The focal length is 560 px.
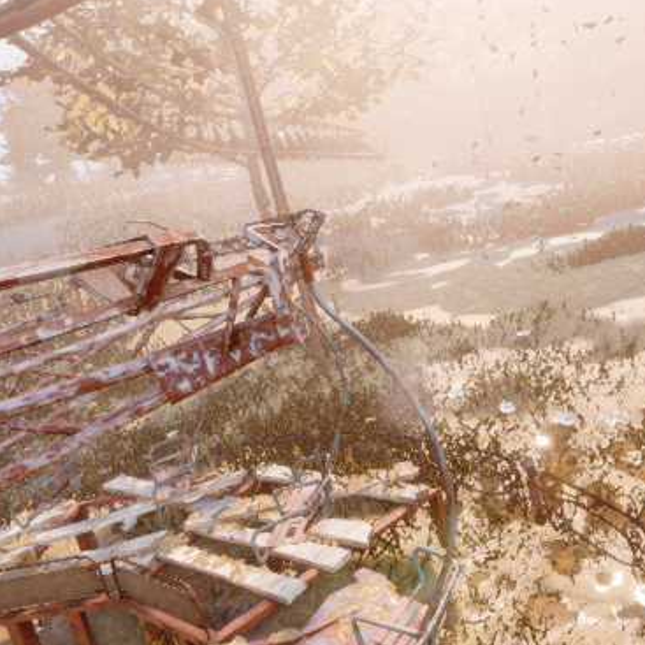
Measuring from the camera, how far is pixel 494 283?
1774 centimetres

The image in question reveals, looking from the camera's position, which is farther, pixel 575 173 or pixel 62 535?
pixel 575 173

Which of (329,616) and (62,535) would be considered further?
(62,535)

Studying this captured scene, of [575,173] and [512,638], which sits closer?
[512,638]

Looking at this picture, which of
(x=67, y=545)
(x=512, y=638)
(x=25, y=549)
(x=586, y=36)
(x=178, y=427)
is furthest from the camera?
(x=586, y=36)

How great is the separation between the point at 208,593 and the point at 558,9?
53.6m

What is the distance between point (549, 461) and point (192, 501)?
196 inches

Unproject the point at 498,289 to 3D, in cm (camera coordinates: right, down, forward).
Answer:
(557, -107, 1698)

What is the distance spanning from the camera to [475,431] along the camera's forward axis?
846 cm

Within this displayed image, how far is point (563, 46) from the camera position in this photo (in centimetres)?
6907

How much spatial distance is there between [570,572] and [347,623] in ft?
7.77

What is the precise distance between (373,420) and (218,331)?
825 centimetres

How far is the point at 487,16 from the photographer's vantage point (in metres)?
43.1

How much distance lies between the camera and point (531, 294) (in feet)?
50.7

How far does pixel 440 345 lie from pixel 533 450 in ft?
15.6

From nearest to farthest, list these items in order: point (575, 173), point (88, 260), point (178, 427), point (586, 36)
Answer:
point (88, 260) → point (178, 427) → point (575, 173) → point (586, 36)

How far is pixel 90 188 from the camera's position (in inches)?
3092

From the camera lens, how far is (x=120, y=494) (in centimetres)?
965

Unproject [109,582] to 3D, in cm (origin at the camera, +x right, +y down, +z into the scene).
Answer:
(-304, 381, 954)

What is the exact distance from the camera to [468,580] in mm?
6115

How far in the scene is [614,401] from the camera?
337 inches

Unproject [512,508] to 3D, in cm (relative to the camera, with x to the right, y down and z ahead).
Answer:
(242, 232, 703)

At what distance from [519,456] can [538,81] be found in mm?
77418
